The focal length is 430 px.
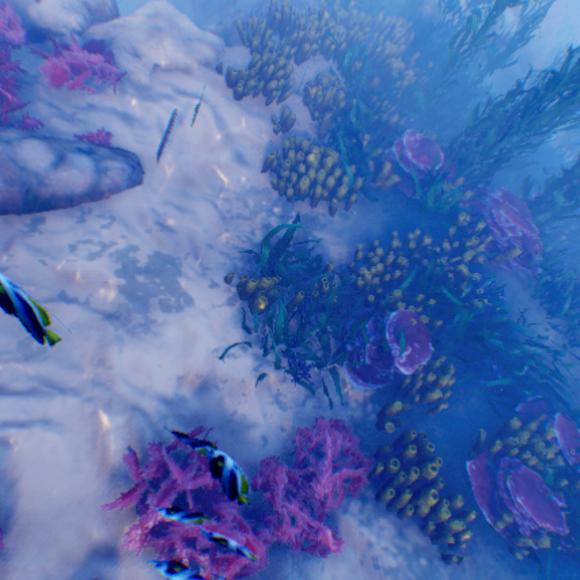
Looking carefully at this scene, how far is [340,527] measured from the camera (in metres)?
5.96

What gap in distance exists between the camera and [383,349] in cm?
710

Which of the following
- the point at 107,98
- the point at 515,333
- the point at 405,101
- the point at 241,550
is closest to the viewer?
the point at 241,550

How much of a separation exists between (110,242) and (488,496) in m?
6.78

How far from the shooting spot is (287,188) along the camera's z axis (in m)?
8.32

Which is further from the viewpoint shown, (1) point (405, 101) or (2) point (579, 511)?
(1) point (405, 101)

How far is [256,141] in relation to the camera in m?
8.68

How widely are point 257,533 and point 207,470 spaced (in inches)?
38.2

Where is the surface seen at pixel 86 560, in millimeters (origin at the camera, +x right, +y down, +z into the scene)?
(-2203, 2911, 4813)

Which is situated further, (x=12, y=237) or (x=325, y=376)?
(x=325, y=376)

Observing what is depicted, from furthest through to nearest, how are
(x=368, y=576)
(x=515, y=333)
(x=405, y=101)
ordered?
(x=405, y=101)
(x=515, y=333)
(x=368, y=576)

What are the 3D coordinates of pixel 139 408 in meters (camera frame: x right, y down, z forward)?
(-1.97, 1.53, 5.73)

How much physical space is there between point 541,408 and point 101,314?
7619mm

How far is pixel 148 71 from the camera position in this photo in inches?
325

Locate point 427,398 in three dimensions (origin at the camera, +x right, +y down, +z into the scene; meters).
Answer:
(2.22, 1.74, 7.09)

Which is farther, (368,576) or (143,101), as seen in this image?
(143,101)

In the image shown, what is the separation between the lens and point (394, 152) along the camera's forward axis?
28.8ft

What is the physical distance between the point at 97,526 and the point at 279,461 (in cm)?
224

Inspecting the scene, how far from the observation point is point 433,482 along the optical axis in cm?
613

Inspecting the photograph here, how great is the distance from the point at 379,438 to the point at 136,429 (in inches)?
144

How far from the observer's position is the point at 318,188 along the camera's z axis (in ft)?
26.3

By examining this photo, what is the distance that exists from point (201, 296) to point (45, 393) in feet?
8.20

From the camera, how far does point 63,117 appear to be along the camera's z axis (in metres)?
7.20
